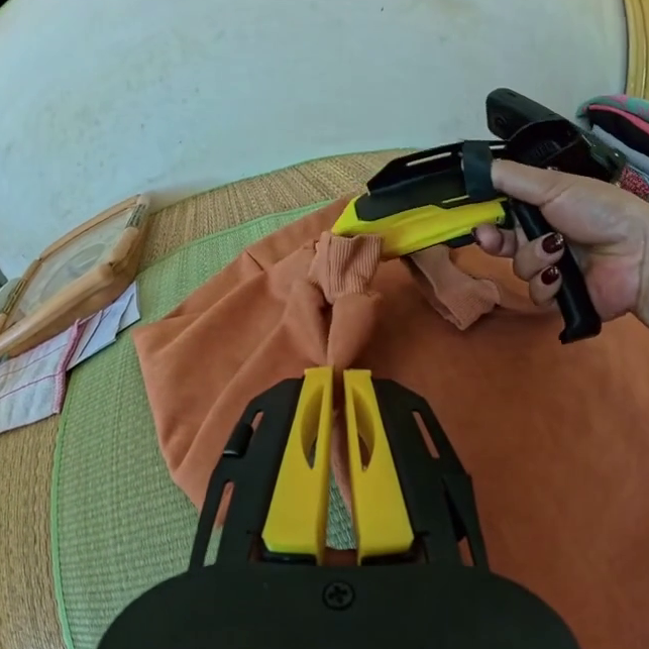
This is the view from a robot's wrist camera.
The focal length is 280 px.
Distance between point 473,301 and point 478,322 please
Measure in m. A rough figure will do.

0.03 m

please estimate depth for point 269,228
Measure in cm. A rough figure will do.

52 cm

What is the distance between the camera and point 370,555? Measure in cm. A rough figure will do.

5 cm

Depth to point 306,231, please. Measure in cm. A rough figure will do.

45 cm

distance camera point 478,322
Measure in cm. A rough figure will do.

30 cm

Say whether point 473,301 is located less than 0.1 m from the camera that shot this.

no

